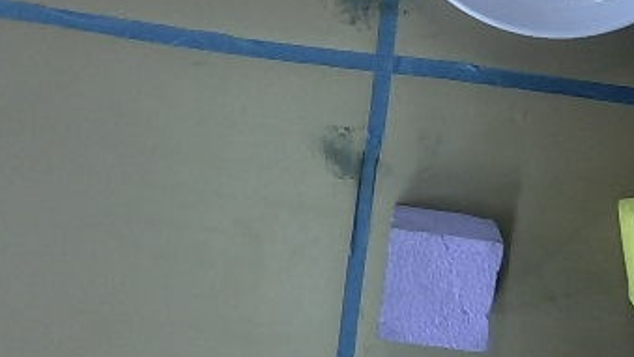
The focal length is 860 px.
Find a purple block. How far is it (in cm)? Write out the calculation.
Position in the image: (442, 253)
Endpoints: (386, 272), (493, 287)
Size in the image = √((493 - 386)² + (287 - 272)²) = 108 px
Physical size ≈ 5.5 cm
Distance = focal length · physical size / size in the image = 860 · 5.5 / 108 = 43.8 cm
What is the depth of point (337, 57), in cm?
48.4
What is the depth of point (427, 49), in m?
0.483
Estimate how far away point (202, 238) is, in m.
0.497
